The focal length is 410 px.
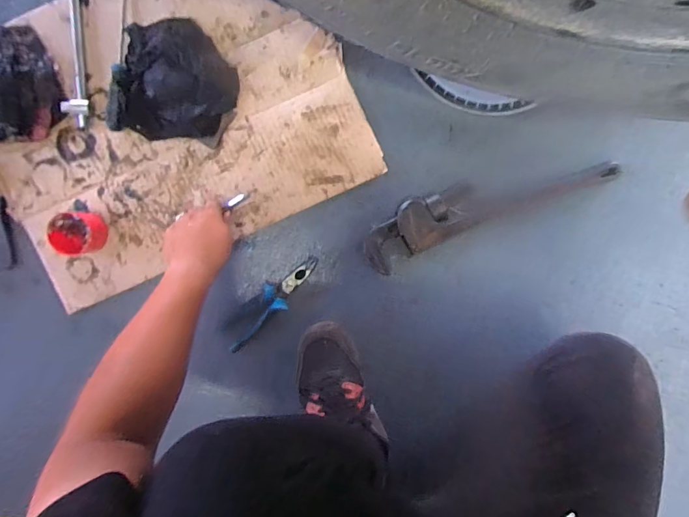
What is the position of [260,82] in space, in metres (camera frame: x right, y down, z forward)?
(-0.127, -0.268, 0.624)

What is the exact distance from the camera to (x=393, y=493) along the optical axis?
0.660 m

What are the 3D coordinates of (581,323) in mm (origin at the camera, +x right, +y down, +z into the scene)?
(399, 109, 688)

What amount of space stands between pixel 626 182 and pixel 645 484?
1.464 feet

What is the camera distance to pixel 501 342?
27.21 inches

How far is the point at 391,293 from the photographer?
68.9 cm

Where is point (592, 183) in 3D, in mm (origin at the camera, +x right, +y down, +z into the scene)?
(415, -124, 684)

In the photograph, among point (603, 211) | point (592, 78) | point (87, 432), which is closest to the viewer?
point (592, 78)

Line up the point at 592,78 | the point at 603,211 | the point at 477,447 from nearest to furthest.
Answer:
the point at 592,78 < the point at 477,447 < the point at 603,211

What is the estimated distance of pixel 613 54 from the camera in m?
0.310

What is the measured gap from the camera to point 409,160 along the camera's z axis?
0.683m

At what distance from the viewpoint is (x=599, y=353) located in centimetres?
53.5

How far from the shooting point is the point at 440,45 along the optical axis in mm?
335

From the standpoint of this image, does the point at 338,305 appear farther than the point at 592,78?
Yes

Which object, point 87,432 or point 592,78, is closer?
point 592,78

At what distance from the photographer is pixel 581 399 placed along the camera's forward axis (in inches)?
20.89

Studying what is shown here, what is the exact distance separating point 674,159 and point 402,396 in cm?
58.4

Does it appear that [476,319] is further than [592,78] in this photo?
Yes

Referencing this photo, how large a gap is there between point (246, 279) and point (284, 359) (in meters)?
0.154

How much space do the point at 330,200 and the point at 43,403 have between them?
879 mm

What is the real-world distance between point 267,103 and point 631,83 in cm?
48.8

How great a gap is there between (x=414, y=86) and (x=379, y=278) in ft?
1.043

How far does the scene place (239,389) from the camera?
2.318ft
